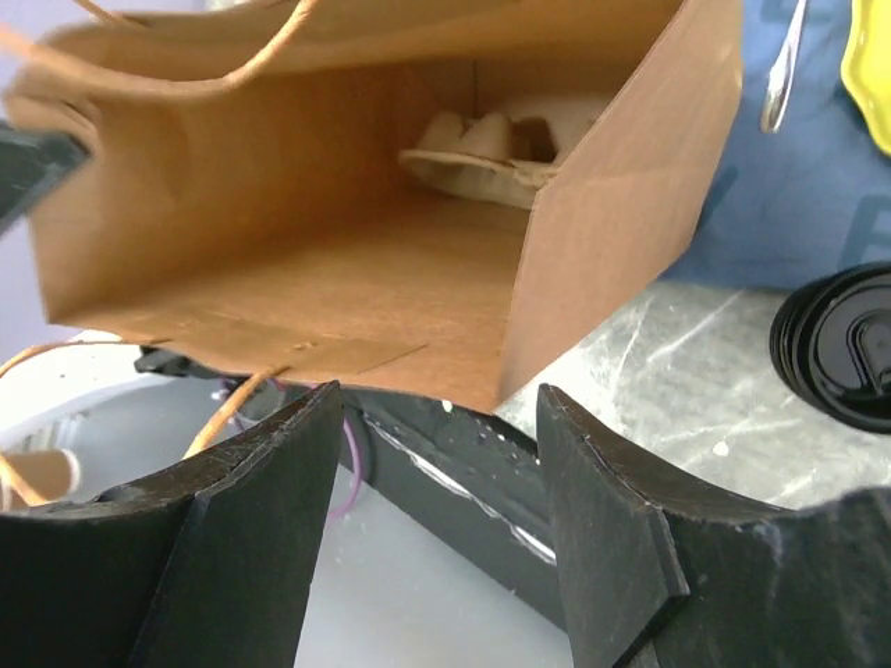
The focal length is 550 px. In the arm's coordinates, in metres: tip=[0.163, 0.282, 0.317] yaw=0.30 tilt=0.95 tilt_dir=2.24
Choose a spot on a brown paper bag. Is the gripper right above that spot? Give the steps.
Brown paper bag: at (245, 221)
Going straight down, the gripper lands at: (470, 390)
Error right in the picture ≈ -0.183 m
Error up in the picture ≈ 0.080 m
Picture right, in the arm's axes = (cos(yaw), sin(yaw)) = (cos(0.30), sin(0.30)) = (0.955, 0.296)
Picture up, in the arm's axes = (-sin(yaw), cos(yaw)) = (-0.296, 0.955)
Move = error right × picture right + error up × picture up = -0.183 × (0.955, 0.296) + 0.080 × (-0.296, 0.955) = (-0.198, 0.022) m
New position = tip + move = (0.163, 0.282) + (-0.198, 0.022) = (-0.035, 0.304) m
Distance to move = √((-0.198)² + 0.022²) = 0.199 m
Lined up (within 0.02 m)? 0.199 ≥ 0.02, so no
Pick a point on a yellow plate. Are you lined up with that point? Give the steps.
Yellow plate: at (868, 54)
Going straight down, the gripper lands at: (470, 390)
Error right in the picture ≈ 0.144 m
Error up in the picture ≈ 0.189 m
Picture right, in the arm's axes = (cos(yaw), sin(yaw)) = (cos(0.30), sin(0.30)) = (0.955, 0.296)
Picture up, in the arm's axes = (-sin(yaw), cos(yaw)) = (-0.296, 0.955)
Move = error right × picture right + error up × picture up = 0.144 × (0.955, 0.296) + 0.189 × (-0.296, 0.955) = (0.082, 0.223) m
New position = tip + move = (0.163, 0.282) + (0.082, 0.223) = (0.245, 0.505) m
Distance to move = √(0.082² + 0.223²) = 0.238 m
Lined up (within 0.02 m)? 0.238 ≥ 0.02, so no
